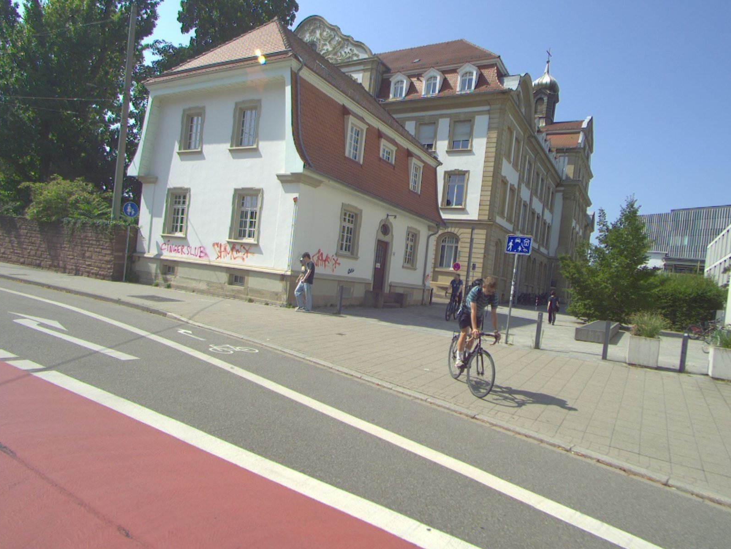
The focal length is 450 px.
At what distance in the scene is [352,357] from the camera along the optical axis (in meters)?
8.52

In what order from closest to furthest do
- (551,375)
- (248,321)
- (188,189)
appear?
(551,375) → (248,321) → (188,189)

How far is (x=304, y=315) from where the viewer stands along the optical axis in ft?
44.5

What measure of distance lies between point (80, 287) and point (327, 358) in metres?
11.8

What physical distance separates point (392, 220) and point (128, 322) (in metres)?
12.8

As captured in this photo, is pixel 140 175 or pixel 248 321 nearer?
pixel 248 321

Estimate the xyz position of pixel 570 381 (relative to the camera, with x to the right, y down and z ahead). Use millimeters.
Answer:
(3716, 1867, 7981)

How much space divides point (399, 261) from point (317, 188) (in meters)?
6.81

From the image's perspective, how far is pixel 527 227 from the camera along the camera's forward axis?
146ft

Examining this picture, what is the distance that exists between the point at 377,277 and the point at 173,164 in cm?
950

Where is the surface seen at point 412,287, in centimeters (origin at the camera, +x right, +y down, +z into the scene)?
(238, 66, 2263)

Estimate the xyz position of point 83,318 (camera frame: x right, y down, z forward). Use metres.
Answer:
(-5.98, 0.90, 9.81)

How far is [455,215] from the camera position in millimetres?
34767

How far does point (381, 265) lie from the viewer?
2048 centimetres

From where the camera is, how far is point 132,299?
45.7ft

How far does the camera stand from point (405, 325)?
1363 cm

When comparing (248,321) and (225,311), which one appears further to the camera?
(225,311)

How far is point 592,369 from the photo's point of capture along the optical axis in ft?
29.7

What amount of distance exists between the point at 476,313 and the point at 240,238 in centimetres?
1176

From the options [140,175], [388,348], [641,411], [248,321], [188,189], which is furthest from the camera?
[140,175]

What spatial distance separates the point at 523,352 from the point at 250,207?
10742 millimetres

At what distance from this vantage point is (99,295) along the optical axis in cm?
1422

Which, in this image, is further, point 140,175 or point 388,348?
point 140,175
